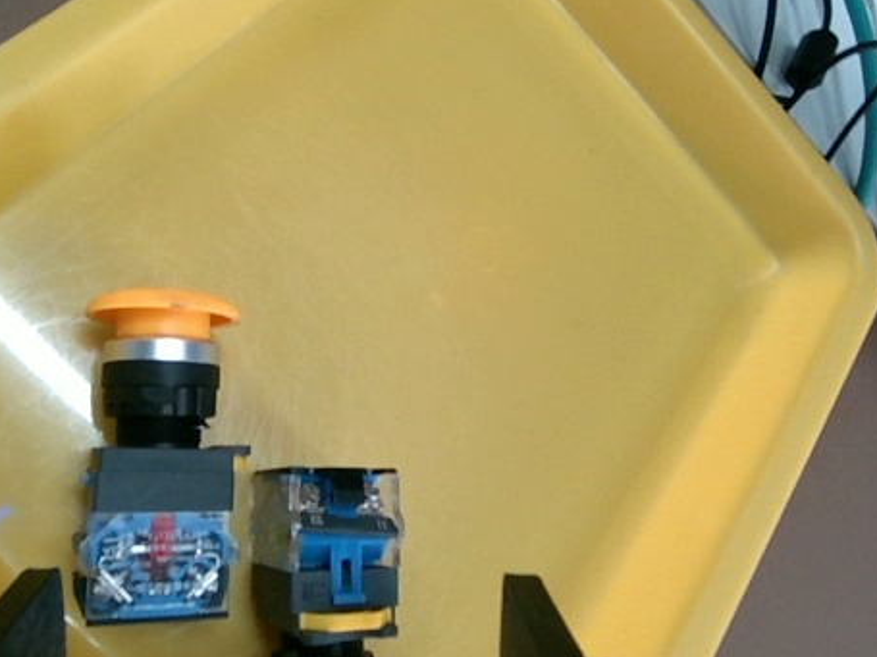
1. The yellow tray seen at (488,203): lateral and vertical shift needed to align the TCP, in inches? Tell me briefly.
The move is 2.6 inches to the right and 3.5 inches up.
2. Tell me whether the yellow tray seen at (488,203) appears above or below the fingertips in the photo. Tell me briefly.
In the photo, the yellow tray seen at (488,203) is above the fingertips.
